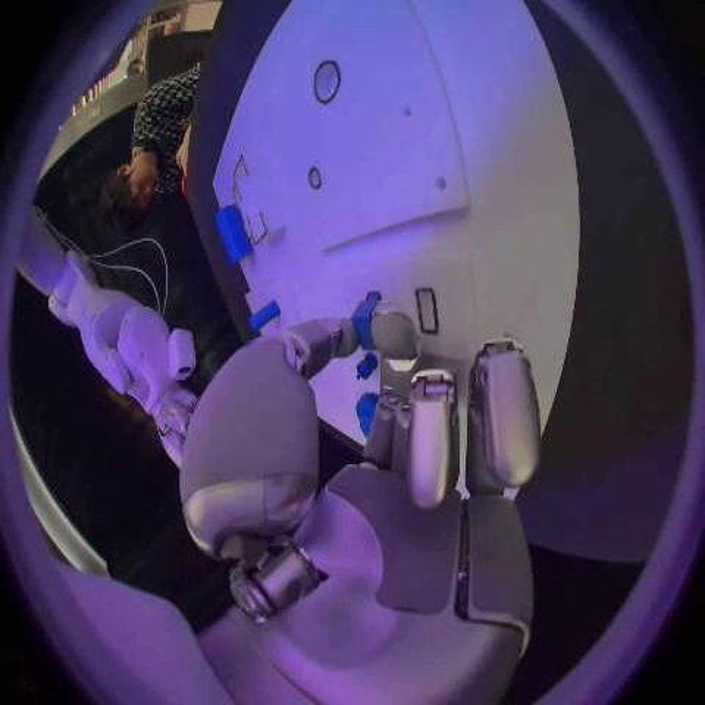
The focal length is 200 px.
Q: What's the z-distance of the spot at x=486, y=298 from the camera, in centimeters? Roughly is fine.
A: Looks like 9 centimeters.
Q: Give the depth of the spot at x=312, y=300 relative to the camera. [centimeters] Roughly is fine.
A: The spot at x=312, y=300 sits about 19 centimeters away.
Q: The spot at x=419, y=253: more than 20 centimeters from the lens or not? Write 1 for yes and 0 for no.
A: 0
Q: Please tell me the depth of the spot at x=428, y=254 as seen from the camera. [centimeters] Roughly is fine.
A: Maybe 10 centimeters.
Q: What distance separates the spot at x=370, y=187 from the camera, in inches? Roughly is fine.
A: It's roughly 4 inches from the lens.
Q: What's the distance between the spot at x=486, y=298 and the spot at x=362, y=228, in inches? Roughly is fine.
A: The distance is about 3 inches.
